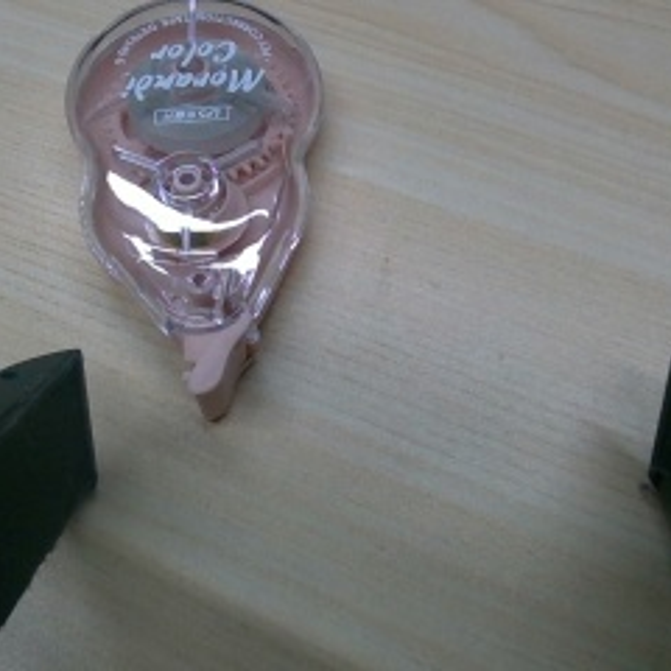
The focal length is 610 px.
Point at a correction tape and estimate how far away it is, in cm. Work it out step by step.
Location: (194, 85)
Endpoints: (82, 191), (304, 220)
Size in the image = sqrt((304 - 82)**2 + (220 - 191)**2) = 224 px
Physical size ~ 4.3 cm
Depth = focal length * physical size / size in the image = 610 * 4.3 / 224 = 11.7 cm
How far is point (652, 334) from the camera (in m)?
0.115
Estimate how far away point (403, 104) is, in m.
0.140
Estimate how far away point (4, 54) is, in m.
0.147
